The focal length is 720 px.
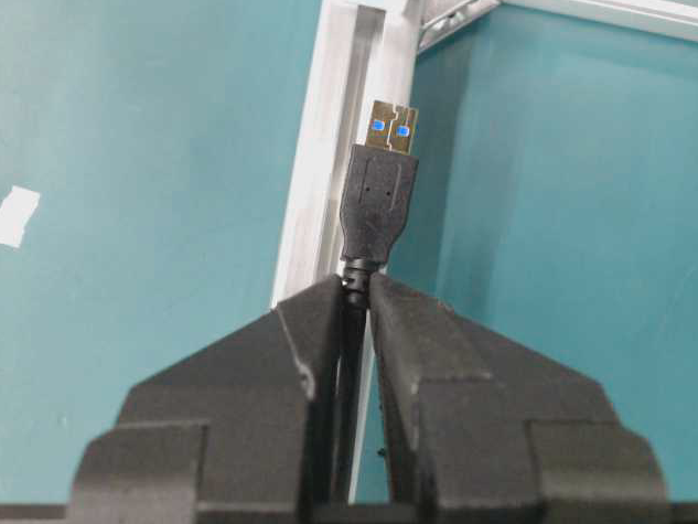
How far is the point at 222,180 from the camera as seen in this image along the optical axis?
21.6cm

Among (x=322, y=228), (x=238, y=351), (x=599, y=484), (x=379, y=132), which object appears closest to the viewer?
(x=599, y=484)

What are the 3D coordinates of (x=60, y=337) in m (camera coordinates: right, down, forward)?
(-0.081, 0.021, 0.201)

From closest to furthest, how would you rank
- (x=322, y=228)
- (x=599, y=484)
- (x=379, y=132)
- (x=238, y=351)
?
(x=599, y=484)
(x=238, y=351)
(x=379, y=132)
(x=322, y=228)

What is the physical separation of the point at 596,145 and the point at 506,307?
0.203 feet

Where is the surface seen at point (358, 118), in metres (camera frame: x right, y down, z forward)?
(0.003, -0.041, 0.208)

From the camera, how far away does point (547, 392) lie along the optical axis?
83 millimetres

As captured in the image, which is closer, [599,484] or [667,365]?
[599,484]

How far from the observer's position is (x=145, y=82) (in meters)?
0.221

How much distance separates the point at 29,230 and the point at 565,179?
16.3cm

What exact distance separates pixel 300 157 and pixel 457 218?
0.168 ft

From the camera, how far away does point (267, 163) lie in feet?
0.718

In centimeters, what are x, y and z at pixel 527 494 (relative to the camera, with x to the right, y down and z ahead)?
(1.7, 2.2, 6.8)

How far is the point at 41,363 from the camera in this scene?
19.9cm

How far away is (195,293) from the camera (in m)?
0.208

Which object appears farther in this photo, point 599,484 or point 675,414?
point 675,414

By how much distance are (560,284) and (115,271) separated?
13.3 cm

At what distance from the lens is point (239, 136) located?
220 millimetres

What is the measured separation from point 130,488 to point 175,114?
16.9cm

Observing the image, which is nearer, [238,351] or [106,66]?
[238,351]

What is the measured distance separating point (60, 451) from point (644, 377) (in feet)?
0.556

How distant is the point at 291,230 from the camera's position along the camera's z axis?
0.205m

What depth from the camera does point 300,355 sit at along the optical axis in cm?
9.5
